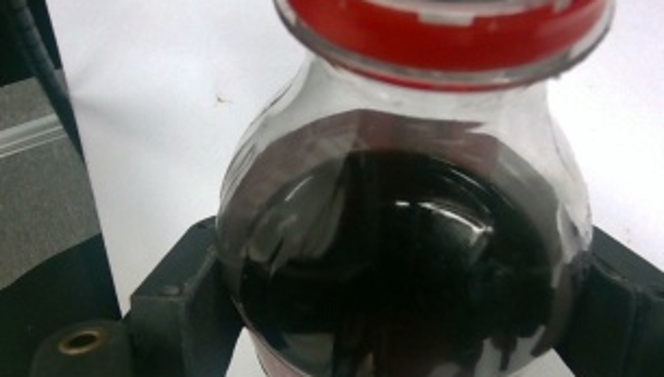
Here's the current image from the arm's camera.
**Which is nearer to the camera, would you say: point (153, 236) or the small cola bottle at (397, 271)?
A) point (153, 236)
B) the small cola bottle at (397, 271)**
B

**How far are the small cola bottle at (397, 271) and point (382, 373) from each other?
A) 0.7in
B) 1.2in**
A

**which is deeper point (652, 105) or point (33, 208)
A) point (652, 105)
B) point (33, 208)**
B

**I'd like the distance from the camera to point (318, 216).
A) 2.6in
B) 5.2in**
A

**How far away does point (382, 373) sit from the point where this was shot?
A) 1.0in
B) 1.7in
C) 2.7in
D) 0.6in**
C

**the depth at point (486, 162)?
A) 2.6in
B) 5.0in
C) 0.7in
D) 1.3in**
A

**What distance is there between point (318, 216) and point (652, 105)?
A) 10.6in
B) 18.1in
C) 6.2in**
A

